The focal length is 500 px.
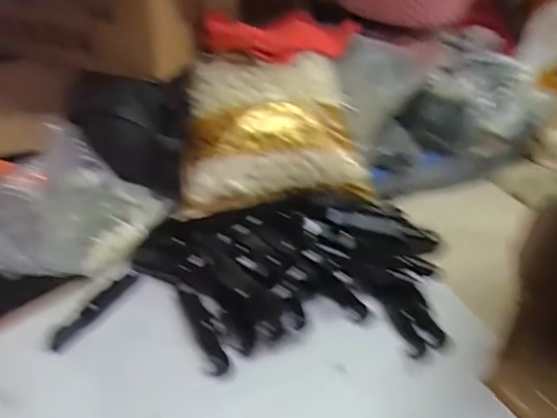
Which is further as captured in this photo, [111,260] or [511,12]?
[511,12]

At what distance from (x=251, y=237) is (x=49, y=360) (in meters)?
0.24

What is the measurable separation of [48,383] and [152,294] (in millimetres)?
136

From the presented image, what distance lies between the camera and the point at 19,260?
0.49 meters

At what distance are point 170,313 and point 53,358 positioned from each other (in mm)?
118

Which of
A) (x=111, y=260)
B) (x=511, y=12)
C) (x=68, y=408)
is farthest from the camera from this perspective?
(x=511, y=12)

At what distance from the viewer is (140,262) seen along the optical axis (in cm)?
57.5

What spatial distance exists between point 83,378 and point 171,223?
20.8 cm

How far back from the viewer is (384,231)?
58.4cm

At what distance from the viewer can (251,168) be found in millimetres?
585

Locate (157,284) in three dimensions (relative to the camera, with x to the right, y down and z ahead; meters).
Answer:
(-0.136, 0.085, 0.563)

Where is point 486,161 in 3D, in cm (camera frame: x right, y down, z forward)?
(32.8, -7.4, 78.0)

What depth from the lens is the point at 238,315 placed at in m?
0.52

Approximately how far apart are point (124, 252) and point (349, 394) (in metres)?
0.29

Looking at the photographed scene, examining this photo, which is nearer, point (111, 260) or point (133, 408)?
point (133, 408)

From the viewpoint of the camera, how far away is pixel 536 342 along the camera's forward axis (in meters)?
0.59

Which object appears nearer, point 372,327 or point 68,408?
point 68,408

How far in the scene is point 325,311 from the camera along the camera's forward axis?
556mm

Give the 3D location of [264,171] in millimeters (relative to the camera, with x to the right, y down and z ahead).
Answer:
(-16, -44, 586)

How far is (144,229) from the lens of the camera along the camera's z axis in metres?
0.59

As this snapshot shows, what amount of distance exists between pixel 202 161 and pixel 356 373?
28.5cm

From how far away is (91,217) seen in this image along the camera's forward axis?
1.823 feet

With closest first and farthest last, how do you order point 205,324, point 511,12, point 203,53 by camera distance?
point 205,324
point 203,53
point 511,12
